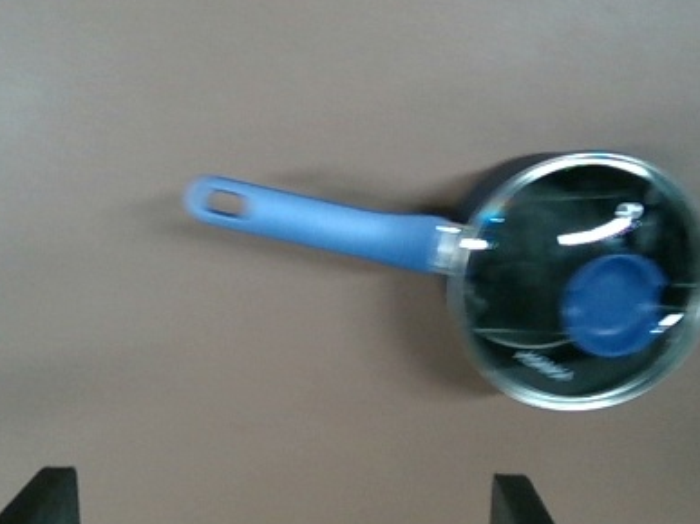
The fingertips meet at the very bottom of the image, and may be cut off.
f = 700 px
lateral and vertical gripper move to the pot at (x=586, y=280): right 6.3in; up 0.8in
the pot at (x=586, y=280) forward offset from the jaw tips along the gripper's axis: 9.8in
